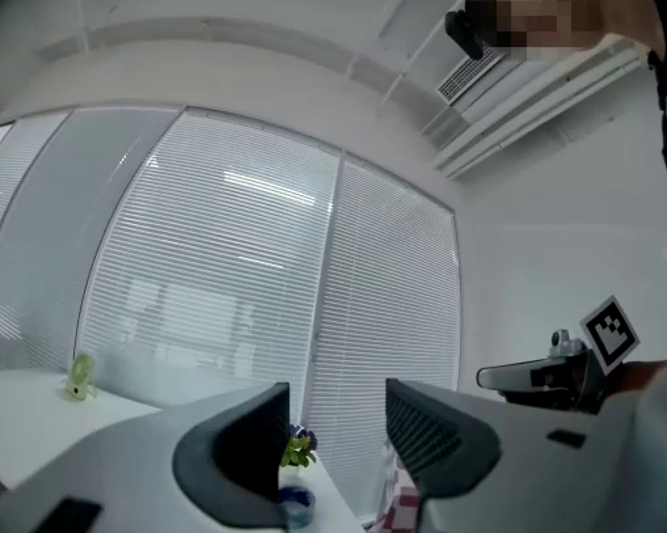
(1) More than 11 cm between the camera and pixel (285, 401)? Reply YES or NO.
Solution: NO
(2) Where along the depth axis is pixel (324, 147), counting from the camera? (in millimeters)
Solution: about 1052 mm
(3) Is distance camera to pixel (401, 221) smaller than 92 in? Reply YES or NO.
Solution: YES
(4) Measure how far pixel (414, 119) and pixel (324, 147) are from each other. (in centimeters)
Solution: about 111.9 cm
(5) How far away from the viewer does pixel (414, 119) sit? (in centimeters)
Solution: about 152.2 cm
